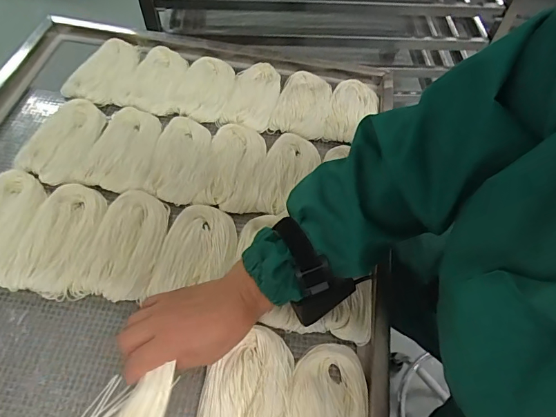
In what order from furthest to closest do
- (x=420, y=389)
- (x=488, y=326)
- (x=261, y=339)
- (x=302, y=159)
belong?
(x=420, y=389)
(x=302, y=159)
(x=261, y=339)
(x=488, y=326)

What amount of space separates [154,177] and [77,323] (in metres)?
0.201

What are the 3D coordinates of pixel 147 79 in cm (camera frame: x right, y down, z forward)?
(-20.8, -20.7, 67.3)

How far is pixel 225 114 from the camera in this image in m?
0.635

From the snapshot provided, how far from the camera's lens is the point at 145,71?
2.251 feet

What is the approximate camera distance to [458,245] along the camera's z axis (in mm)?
346

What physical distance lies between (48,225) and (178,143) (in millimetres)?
199

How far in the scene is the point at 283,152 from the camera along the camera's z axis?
600 mm

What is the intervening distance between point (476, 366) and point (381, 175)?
17.7 centimetres

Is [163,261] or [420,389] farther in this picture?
[420,389]

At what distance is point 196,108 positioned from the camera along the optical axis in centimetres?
63.3

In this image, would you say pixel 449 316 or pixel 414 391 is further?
pixel 414 391

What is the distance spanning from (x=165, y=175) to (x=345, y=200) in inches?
11.37

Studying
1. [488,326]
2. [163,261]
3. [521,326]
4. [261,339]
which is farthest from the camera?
[163,261]

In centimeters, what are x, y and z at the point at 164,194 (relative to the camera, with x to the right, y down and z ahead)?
(-14.7, -1.8, 54.6)

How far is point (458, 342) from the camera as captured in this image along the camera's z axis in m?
0.348

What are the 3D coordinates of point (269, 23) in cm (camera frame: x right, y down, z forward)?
(-2.1, -45.7, 101.3)

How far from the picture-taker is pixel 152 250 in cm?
50.5

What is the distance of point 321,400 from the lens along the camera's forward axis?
0.416 meters

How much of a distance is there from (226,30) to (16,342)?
826mm

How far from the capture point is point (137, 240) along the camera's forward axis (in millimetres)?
512

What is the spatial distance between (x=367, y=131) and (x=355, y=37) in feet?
2.670

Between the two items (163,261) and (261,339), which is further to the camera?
(163,261)
